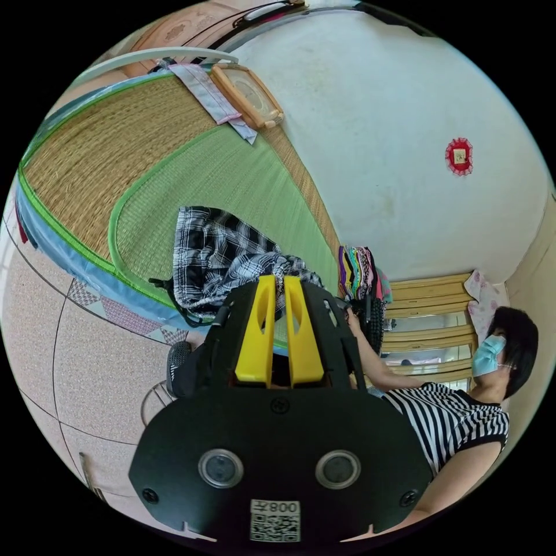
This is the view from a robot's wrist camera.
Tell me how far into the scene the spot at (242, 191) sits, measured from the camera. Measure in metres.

about 0.406 metres

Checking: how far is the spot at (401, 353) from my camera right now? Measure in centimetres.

about 131.8 centimetres

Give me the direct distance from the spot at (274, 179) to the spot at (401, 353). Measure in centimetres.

about 185.0 centimetres

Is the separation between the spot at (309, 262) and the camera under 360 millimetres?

no

